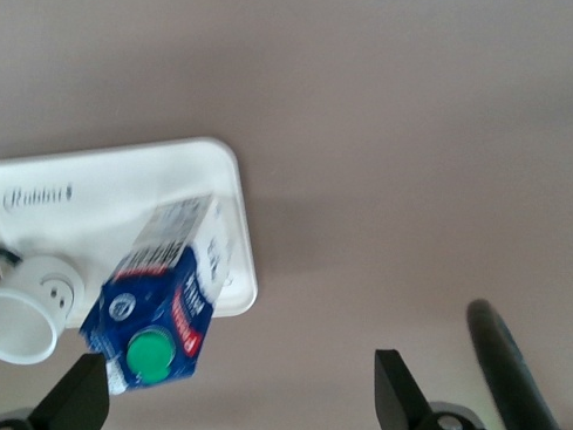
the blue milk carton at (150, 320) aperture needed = 98 mm.
